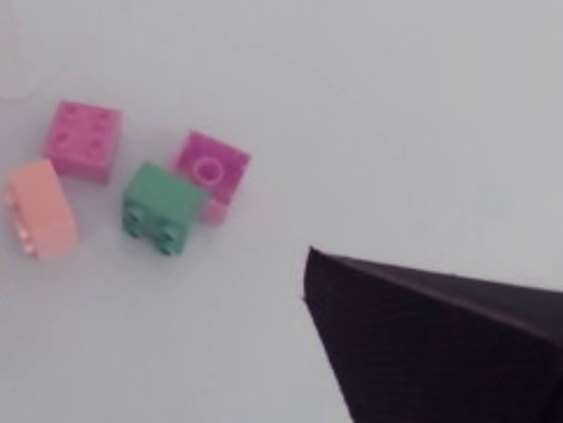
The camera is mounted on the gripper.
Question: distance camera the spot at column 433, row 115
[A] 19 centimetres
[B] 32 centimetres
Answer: B

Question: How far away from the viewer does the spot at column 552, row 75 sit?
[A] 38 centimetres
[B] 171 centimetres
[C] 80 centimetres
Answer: A

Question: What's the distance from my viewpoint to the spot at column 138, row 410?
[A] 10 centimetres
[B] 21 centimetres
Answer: B

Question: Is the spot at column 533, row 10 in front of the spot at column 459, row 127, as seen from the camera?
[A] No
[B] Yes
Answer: A

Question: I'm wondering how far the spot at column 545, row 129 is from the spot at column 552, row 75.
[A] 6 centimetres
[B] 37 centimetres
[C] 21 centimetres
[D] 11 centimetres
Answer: A

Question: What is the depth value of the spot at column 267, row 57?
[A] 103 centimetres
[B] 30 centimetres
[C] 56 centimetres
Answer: B

